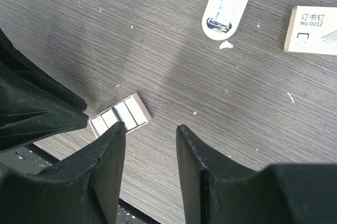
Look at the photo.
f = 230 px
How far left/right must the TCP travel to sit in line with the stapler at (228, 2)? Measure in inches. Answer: Right by 2.2 in
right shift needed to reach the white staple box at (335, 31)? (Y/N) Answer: Y
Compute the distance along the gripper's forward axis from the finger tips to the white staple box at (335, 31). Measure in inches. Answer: Approx. 1.9 in
